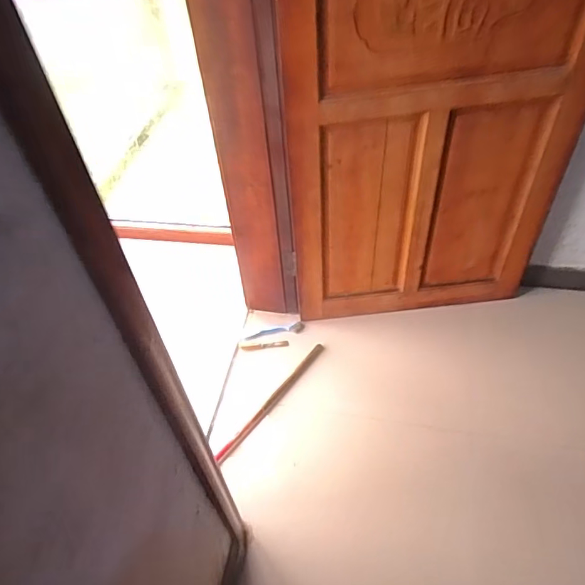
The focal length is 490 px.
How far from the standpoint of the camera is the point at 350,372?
1.648 m

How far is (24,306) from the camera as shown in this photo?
1.423 feet

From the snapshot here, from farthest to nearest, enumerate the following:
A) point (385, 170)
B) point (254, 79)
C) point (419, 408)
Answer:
point (419, 408), point (385, 170), point (254, 79)

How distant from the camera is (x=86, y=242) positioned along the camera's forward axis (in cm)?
50.6

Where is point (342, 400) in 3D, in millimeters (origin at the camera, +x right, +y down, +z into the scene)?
(161, 356, 1587)

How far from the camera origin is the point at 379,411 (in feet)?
5.200

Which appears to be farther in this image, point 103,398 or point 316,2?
point 316,2

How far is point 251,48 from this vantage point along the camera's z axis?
1171 mm

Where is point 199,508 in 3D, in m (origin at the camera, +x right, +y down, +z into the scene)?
(-0.181, 0.423, 0.918)

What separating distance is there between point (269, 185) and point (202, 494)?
879 millimetres

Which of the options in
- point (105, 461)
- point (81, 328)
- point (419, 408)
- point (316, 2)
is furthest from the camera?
point (419, 408)

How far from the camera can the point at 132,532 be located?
65.5 centimetres

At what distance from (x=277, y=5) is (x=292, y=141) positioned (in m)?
0.298

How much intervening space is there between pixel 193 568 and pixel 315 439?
0.639 m

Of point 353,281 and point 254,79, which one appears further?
point 353,281

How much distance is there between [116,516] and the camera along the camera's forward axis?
0.608 m

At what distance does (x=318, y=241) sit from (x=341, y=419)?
570 mm

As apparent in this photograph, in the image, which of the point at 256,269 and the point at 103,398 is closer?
the point at 103,398

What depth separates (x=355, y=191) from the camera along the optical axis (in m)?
1.438

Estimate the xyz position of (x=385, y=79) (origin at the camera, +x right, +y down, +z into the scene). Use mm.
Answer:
(222, -506, 1227)

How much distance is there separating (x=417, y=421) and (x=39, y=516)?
1.279 metres

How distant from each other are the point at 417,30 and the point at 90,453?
112.0cm

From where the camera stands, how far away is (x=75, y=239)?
19.33 inches
